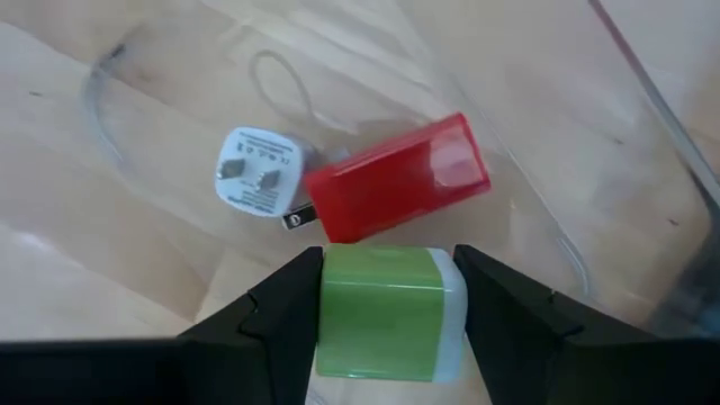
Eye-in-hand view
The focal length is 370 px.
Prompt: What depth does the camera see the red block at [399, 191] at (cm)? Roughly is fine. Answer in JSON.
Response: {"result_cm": 12}

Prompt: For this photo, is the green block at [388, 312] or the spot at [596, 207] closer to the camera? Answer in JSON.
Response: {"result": "green block at [388, 312]"}

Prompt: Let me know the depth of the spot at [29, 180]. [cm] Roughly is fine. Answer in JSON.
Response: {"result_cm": 18}

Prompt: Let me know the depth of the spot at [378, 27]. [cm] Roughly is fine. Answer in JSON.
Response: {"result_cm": 16}

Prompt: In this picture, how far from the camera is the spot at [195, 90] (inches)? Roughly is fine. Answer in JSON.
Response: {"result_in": 7}

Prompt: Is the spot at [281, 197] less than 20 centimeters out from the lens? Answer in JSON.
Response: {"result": true}

